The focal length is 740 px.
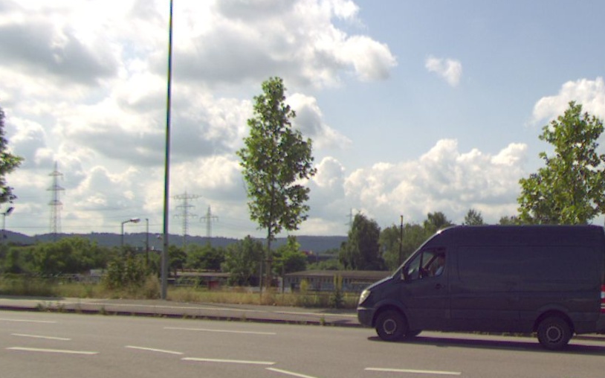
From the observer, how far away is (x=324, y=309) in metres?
24.1

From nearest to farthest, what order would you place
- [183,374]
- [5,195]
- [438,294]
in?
1. [183,374]
2. [438,294]
3. [5,195]

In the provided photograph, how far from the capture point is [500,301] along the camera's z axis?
15304mm

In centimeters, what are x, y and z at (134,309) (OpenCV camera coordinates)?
(-510, 363, 2368)

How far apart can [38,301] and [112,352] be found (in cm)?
1499

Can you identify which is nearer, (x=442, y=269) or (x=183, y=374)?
(x=183, y=374)

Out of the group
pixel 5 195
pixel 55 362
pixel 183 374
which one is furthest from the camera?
pixel 5 195

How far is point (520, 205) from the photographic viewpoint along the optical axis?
23264 millimetres

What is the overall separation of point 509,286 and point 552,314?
1111 millimetres

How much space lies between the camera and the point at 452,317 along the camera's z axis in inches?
617

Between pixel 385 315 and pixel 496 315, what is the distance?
2.58 metres

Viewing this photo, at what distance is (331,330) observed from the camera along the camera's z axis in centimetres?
1884

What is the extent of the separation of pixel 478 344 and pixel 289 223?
13393 millimetres

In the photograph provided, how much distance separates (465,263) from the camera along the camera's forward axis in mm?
15760

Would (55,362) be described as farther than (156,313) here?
No

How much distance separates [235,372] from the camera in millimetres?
10425

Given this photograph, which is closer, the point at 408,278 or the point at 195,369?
the point at 195,369

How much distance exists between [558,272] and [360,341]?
4.48 metres

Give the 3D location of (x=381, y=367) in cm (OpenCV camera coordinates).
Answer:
(123, 265, 1121)

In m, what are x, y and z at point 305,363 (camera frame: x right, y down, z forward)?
(0.06, 2.64, 11.54)

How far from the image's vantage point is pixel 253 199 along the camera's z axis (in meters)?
27.8

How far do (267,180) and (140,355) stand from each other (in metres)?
15.4

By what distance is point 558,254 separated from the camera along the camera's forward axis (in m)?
15.0
